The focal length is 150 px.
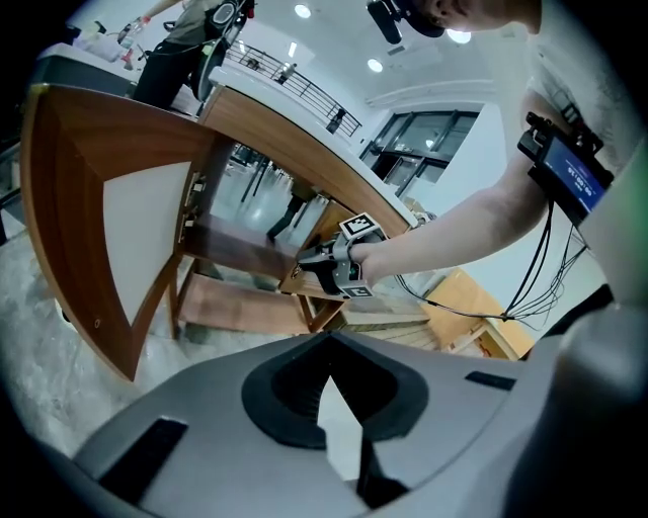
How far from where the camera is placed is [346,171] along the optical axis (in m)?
0.285

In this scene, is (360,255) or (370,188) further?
(370,188)

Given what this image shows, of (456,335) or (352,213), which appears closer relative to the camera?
(352,213)

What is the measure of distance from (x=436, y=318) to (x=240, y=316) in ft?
7.350

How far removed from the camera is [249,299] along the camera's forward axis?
62.1 centimetres

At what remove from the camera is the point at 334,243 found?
12.19 inches

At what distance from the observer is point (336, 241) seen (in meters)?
0.287

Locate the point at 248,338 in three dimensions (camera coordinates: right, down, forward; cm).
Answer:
(-35.6, 36.9, 60.8)

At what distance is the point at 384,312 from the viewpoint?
1.151 meters

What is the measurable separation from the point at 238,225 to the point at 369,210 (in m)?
0.436

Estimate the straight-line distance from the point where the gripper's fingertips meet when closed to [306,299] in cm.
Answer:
70.3

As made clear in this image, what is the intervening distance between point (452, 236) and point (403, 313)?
4.750ft

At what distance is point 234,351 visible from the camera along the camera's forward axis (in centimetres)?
52.5

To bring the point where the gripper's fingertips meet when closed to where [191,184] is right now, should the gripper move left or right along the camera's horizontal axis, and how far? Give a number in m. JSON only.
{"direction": "left", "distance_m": 0.231}

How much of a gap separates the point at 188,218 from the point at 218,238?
149 mm

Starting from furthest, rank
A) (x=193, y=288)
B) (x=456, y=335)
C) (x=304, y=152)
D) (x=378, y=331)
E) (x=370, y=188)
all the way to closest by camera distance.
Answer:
(x=456, y=335) → (x=378, y=331) → (x=193, y=288) → (x=370, y=188) → (x=304, y=152)

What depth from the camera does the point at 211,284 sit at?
550mm

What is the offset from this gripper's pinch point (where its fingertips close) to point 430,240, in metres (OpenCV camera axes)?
(0.145, -0.079, 0.089)

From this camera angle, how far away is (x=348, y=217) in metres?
0.352

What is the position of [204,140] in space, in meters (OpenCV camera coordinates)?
(-0.175, -0.169, 0.150)

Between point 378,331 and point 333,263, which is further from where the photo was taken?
point 378,331

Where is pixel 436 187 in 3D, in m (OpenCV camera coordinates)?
(2.016, -1.289, 2.299)

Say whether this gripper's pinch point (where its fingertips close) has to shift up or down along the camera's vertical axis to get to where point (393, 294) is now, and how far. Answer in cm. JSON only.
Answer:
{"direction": "down", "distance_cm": 35.3}

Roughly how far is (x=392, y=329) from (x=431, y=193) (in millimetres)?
2538

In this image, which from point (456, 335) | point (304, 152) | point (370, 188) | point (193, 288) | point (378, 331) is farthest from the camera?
point (456, 335)

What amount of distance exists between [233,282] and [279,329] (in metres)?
0.389

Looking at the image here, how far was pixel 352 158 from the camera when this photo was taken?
0.273 metres
